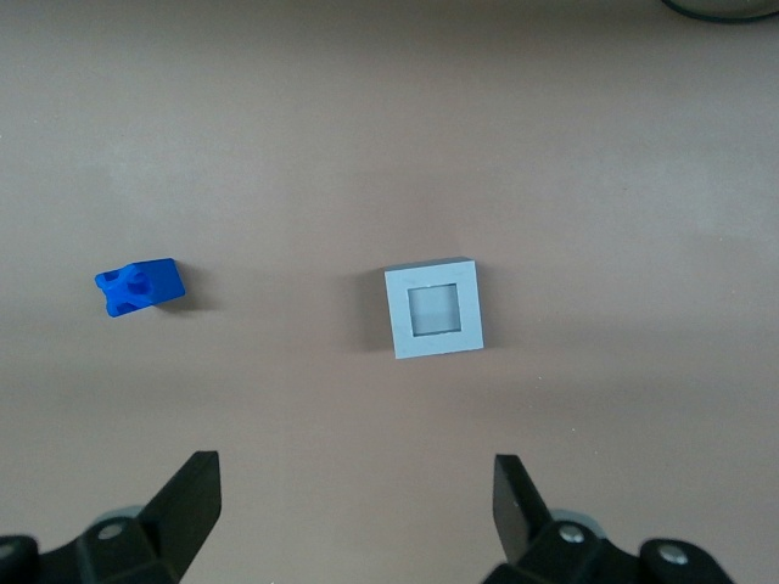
the small bright-blue plastic block seen at (141, 285) width (real):
4.6 cm
the small bright-blue plastic block seen at (141, 285) range from camera:
47.3 cm
